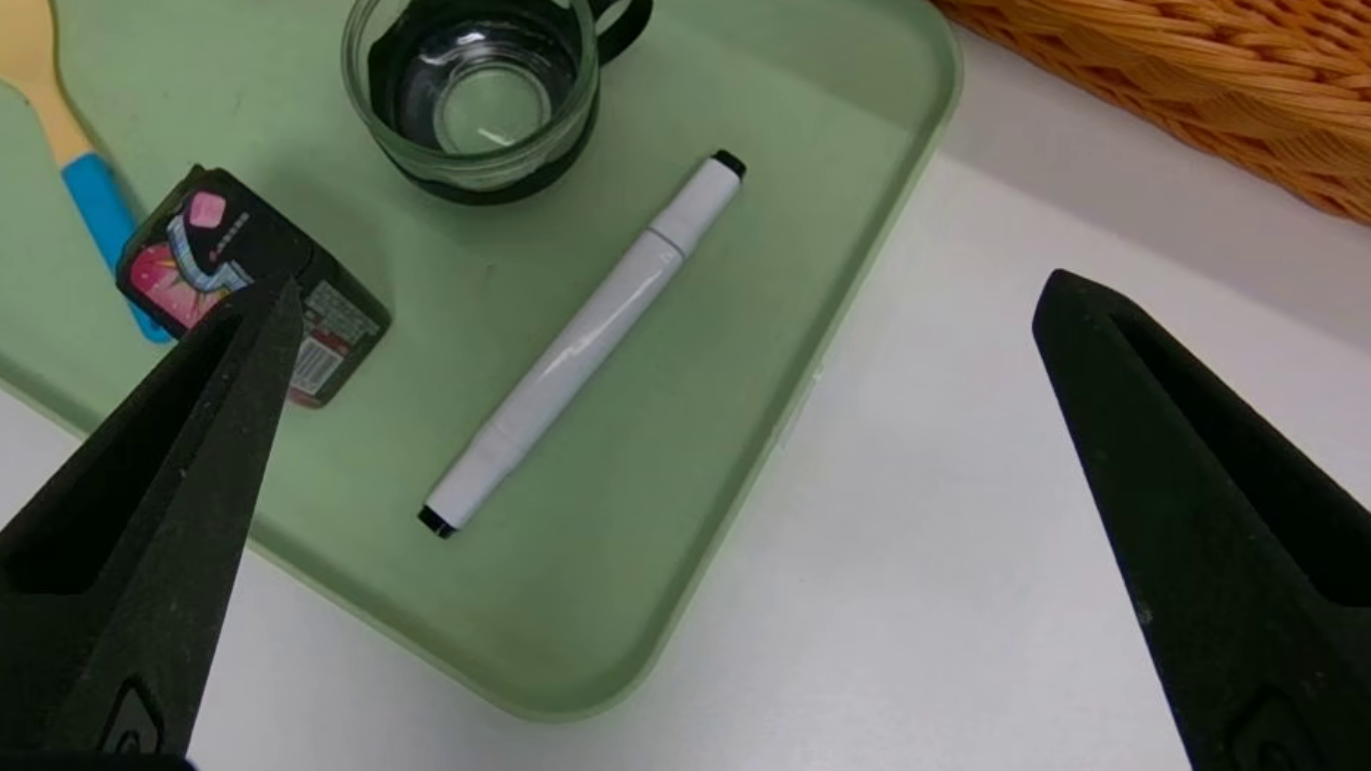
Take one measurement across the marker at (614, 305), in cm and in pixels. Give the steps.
True size ~ 15.2 cm
Edge pixels: (431, 528), (736, 159)
Apparent size = sqrt((736 - 431)**2 + (528 - 159)**2) = 479 px
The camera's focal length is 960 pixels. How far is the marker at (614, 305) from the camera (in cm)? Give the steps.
Depth = focal length * true size / apparent size = 960 * 15.2 / 479 = 30.5 cm
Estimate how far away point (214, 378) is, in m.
0.096
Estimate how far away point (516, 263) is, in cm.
32.2
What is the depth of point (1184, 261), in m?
0.314
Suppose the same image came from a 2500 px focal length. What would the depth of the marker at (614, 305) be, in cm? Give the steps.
Depth = focal length * true size / apparent size = 2500 * 15.2 / 479 = 79.3 cm
